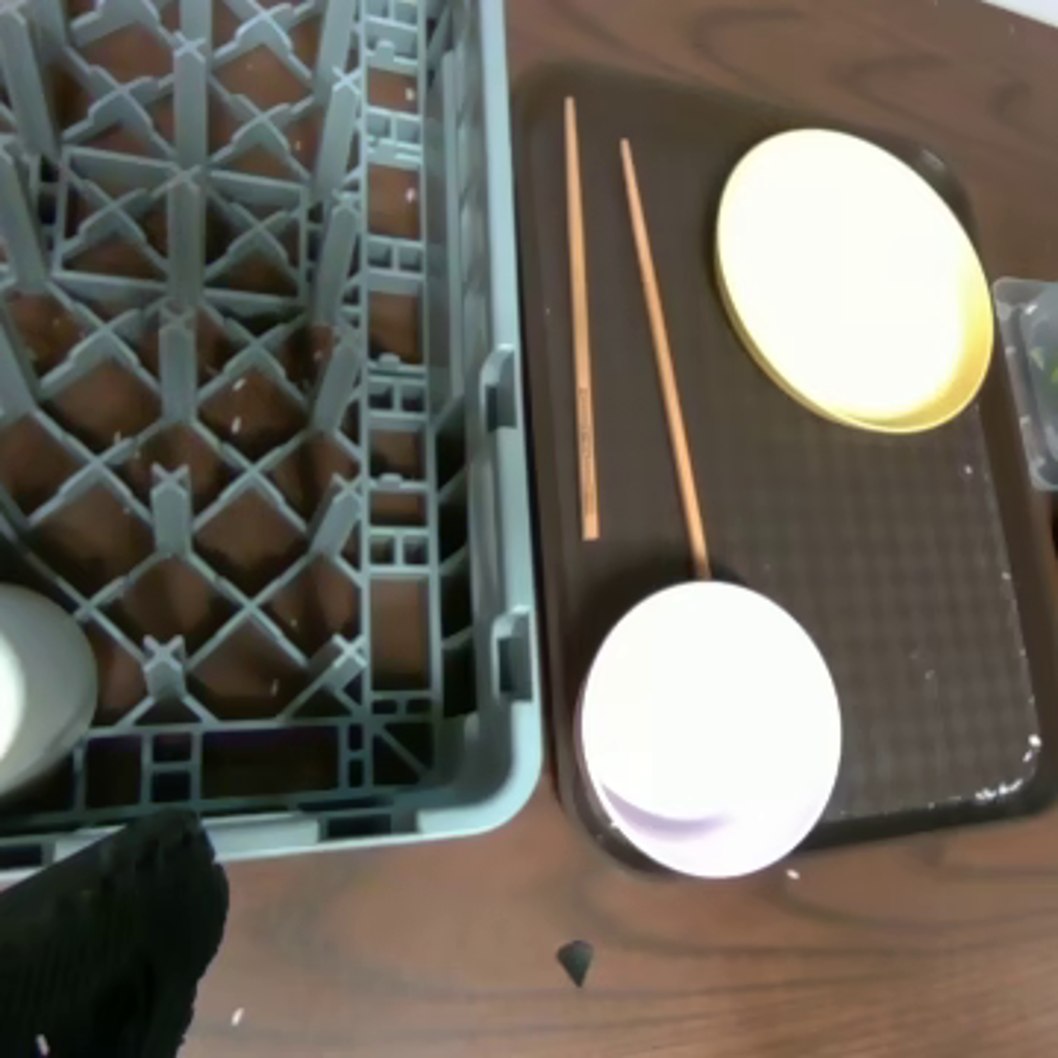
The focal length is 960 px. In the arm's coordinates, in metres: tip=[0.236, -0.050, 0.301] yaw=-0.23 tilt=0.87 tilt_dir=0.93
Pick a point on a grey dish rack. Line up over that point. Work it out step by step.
Grey dish rack: at (119, 348)
Spot straight below the gripper: (343, 849)
Gap right in the image ≈ -0.093 m
Gap up in the image ≈ 0.182 m
Image right, in the arm's axes = (cos(yaw), sin(yaw)) = (cos(-0.23), sin(-0.23)) = (0.974, -0.228)
Image up, in the arm's axes = (-sin(yaw), cos(yaw)) = (0.228, 0.974)
Move = gap right · image right + gap up · image up = -0.093 · (0.974, -0.228) + 0.182 · (0.228, 0.974) = (-0.049, 0.198) m
Target = tip + move = (0.236, -0.050) + (-0.049, 0.198) = (0.187, 0.148) m
Distance to move = √((-0.049)² + 0.198²) = 0.204 m
Lined up before the move (within 0.02 m)? 0.204 ≥ 0.02, so no
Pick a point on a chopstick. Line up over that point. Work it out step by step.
Chopstick: at (648, 277)
Spot straight below the gripper: (343, 849)
Gap right in the image ≈ 0.131 m
Gap up in the image ≈ 0.279 m
Image right, in the arm's axes = (cos(yaw), sin(yaw)) = (cos(-0.23), sin(-0.23)) = (0.974, -0.228)
Image up, in the arm's axes = (-sin(yaw), cos(yaw)) = (0.228, 0.974)
Move = gap right · image right + gap up · image up = 0.131 · (0.974, -0.228) + 0.279 · (0.228, 0.974) = (0.191, 0.242) m
Target = tip + move = (0.236, -0.050) + (0.191, 0.242) = (0.427, 0.192) m
Distance to move = √(0.191² + 0.242²) = 0.308 m
Lined up before the move (within 0.02 m)? 0.308 ≥ 0.02, so no
